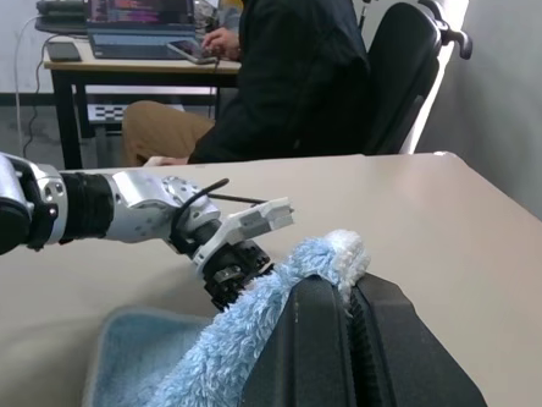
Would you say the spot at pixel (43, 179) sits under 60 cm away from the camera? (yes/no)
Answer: yes
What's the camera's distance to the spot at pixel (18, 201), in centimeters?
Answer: 33.3 cm
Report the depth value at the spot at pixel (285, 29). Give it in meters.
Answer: 0.954 m
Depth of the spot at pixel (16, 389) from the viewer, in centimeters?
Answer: 39.0 cm
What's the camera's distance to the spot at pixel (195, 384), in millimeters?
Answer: 91 mm
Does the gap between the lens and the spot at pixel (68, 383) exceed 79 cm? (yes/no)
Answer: no
